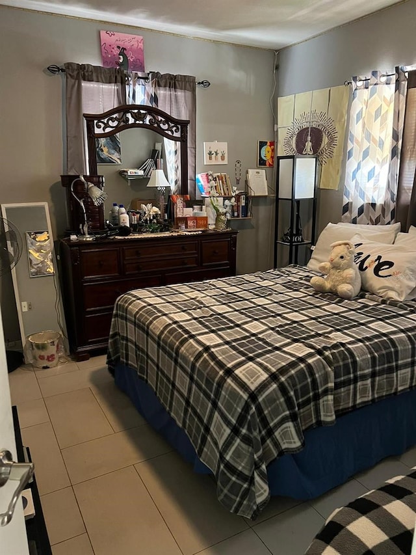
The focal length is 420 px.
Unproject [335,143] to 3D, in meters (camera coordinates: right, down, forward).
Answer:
(1.13, -1.19, 3.75)

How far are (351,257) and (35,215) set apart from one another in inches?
93.9

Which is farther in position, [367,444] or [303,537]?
[367,444]

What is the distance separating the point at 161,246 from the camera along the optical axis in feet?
11.6

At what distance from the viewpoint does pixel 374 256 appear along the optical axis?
272cm

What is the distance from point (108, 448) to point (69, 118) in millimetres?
2525

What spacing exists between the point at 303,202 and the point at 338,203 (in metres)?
0.45

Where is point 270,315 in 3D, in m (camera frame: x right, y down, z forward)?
(0.35, 0.21, 2.35)

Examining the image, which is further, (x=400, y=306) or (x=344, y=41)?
(x=344, y=41)

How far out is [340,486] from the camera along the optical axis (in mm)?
1965

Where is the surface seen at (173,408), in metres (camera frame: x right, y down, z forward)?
(-0.17, 0.65, 2.10)

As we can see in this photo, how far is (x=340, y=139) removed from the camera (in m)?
3.70

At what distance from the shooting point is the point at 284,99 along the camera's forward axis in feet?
13.7

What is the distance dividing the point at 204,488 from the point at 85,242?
1954mm

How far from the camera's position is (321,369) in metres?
1.84

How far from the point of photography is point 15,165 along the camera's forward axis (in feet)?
10.8

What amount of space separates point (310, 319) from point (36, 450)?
1633 mm

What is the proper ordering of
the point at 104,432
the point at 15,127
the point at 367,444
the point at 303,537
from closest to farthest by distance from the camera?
the point at 303,537, the point at 367,444, the point at 104,432, the point at 15,127

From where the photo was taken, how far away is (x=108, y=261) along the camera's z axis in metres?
3.32

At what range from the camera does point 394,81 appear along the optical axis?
3.16 meters

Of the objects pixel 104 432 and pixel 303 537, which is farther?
pixel 104 432

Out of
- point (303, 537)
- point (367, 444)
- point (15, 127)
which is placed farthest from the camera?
point (15, 127)

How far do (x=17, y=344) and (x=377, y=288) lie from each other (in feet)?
9.24
